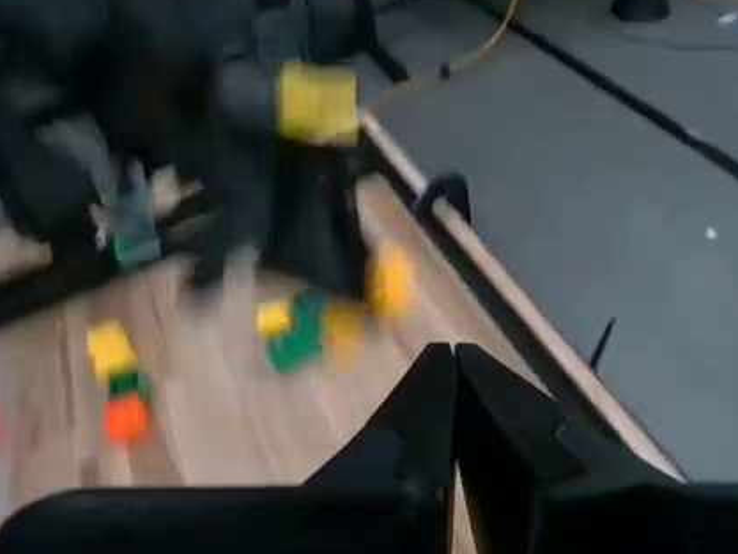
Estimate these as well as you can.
1. How far from the camera would you say the surface at (x=547, y=69) is? Measure in m. Number only.
2.36
2. What is the distance between the camera and the surface at (x=722, y=0)? Measure in m. Number only.
2.50
3. Tell me the distance from the camera to the surface at (x=611, y=216). Measure in m. Number only.
1.76
4. Guess how far the surface at (x=496, y=57) is from the lens. Measure in m. Number only.
2.49
5. I want to know how far the surface at (x=521, y=165) is from the camera. Measure in m. Number only.
1.99
6. I'd like the distance from the camera to the surface at (x=551, y=41). Measure in m. Number only.
2.51
